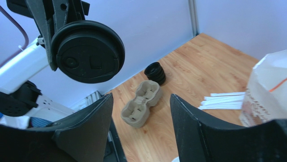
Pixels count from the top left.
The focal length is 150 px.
Depth of the point at column 157, row 84 from the viewer in inches? Round it. Format: JSON Answer: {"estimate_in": 25}
Which one's further back, the lid near column 88, row 52 or the point at column 279, row 45? Format: JSON Answer: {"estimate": "point at column 279, row 45"}
How far away from the viewer does the point at column 73, row 60 sit in inches? Round it. Format: JSON Answer: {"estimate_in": 7}
depth of the point at column 197, row 34
In inches, please. Round it. Format: JSON Answer: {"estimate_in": 36}
